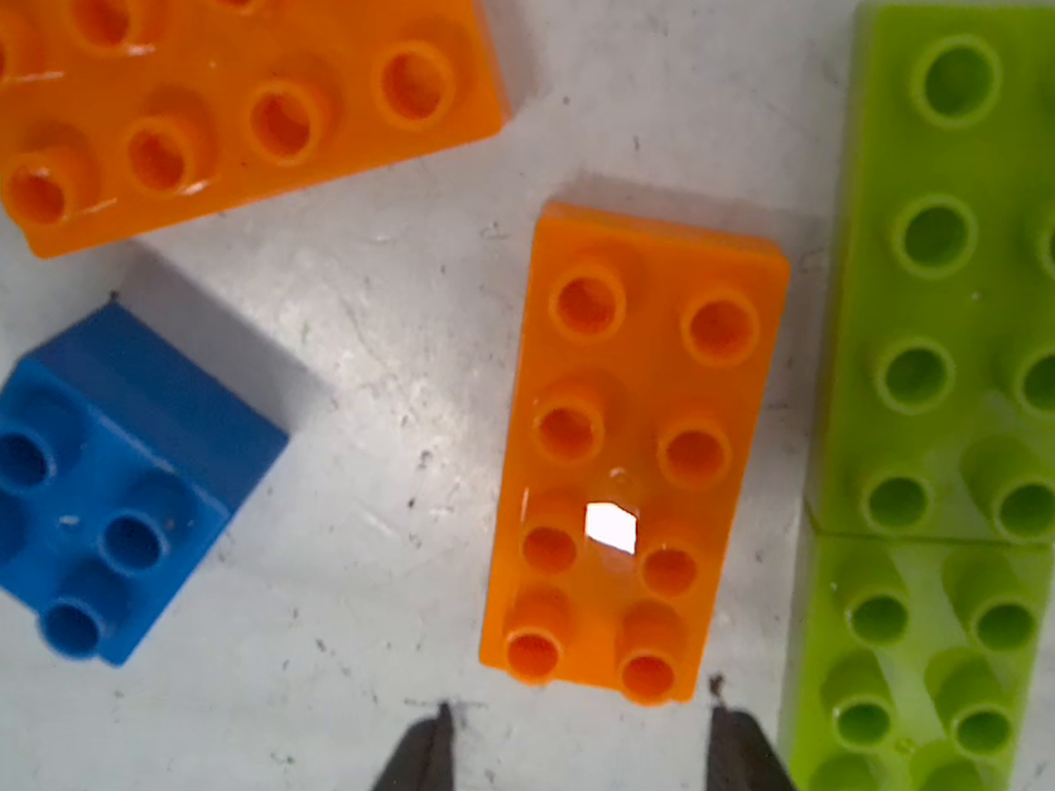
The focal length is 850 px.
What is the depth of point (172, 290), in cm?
12.0
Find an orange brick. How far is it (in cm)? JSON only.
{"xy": [253, 49], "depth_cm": 10.1}
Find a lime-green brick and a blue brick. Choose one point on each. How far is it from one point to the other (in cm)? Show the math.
Lime-green brick: pixel (918, 617), depth ≈ 11.6 cm
Blue brick: pixel (119, 454), depth ≈ 10.7 cm
Difference across the image ≈ 10.7 cm
Depth difference = 11.6 − 10.7 = 0.9 cm
Distance = √(difference across the image² + depth difference²) = √(10.7² + 0.9²) = 10.7 cm
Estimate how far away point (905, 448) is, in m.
0.109
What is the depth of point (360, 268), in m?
0.118
